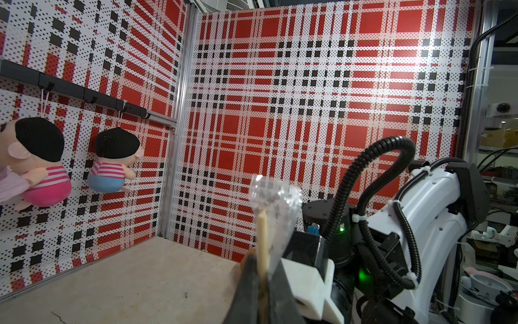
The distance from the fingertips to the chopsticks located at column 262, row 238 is 3.5 cm.
